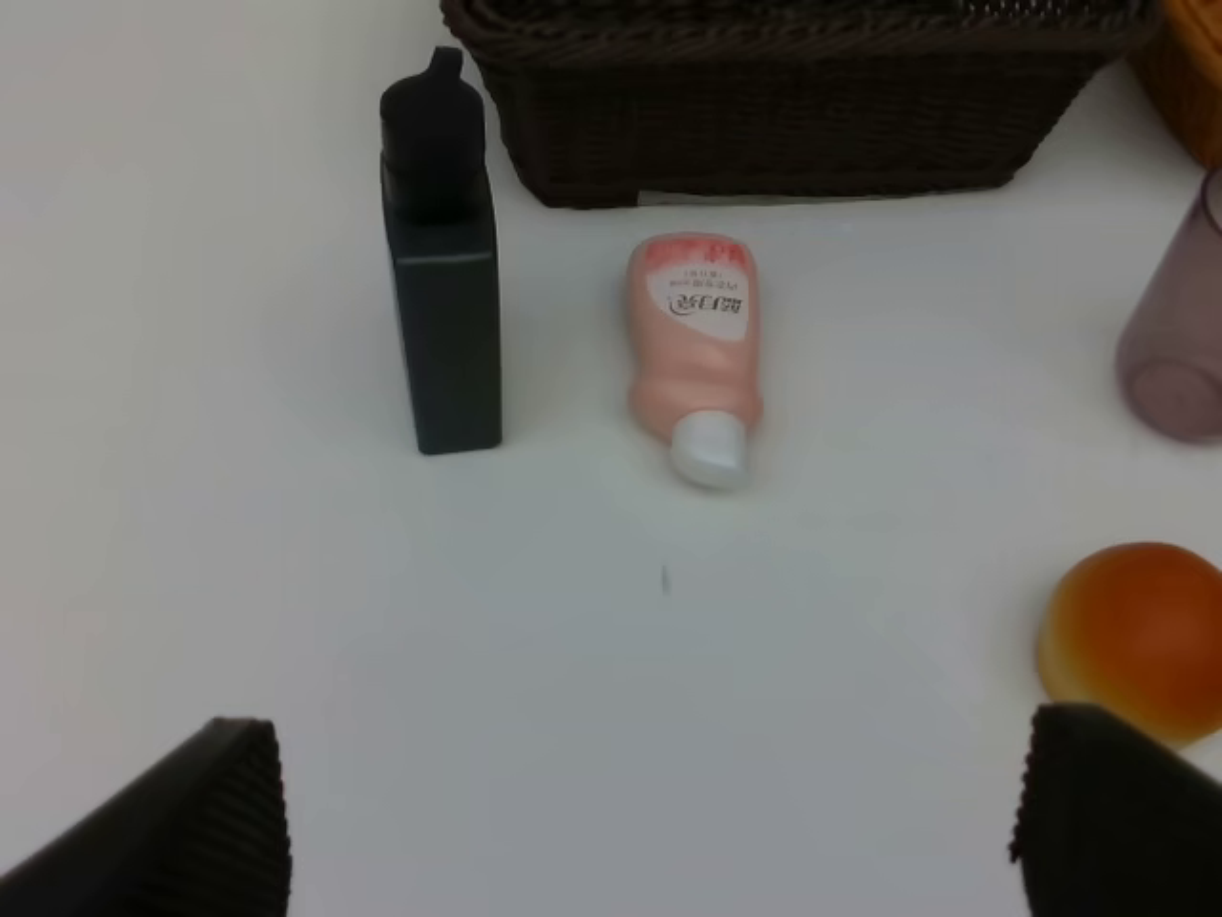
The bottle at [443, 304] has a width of 1.3 in.
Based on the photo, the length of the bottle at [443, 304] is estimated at 5.5 in.
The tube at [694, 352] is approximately 1.9 in in width.
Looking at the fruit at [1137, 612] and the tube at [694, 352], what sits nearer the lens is the fruit.
